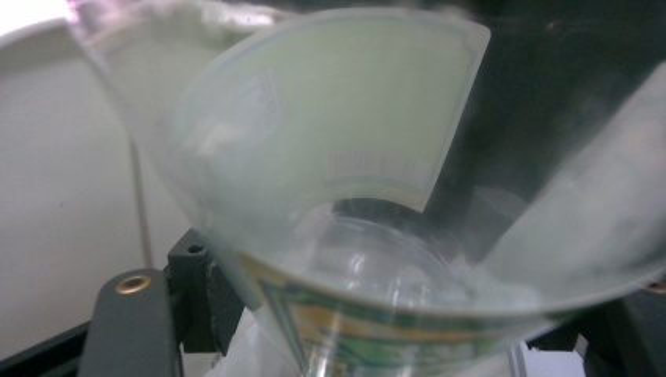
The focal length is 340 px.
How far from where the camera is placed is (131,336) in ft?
0.171

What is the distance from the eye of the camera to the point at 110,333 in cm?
5.3

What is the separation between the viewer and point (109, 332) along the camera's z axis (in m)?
0.053

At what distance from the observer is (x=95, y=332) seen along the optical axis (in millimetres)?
53

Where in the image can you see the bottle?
(338, 197)
